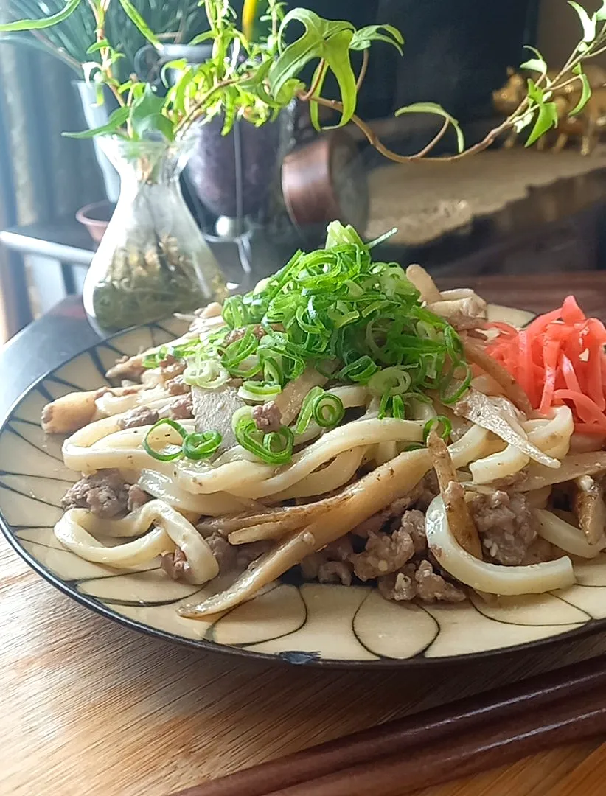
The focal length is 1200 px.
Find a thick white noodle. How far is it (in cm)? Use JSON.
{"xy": [319, 455], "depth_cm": 50.1}
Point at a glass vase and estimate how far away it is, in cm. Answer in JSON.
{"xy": [150, 242], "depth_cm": 67.7}
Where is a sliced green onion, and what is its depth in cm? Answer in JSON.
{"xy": [262, 441], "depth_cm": 50.6}
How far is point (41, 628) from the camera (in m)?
0.478
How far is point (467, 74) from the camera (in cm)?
98.5
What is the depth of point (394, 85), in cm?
100.1
